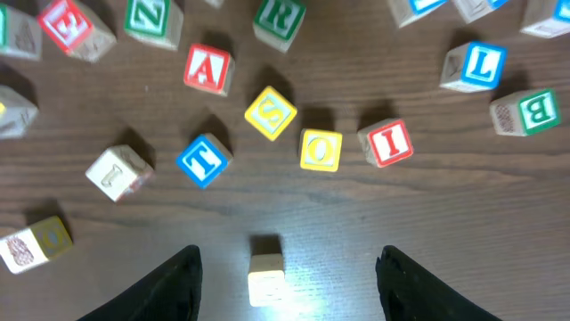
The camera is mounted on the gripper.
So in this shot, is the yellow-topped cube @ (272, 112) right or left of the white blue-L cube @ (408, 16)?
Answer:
left
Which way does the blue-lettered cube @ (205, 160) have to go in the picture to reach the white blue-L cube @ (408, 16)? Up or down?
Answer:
up
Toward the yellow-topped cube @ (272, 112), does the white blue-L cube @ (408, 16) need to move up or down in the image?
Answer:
down
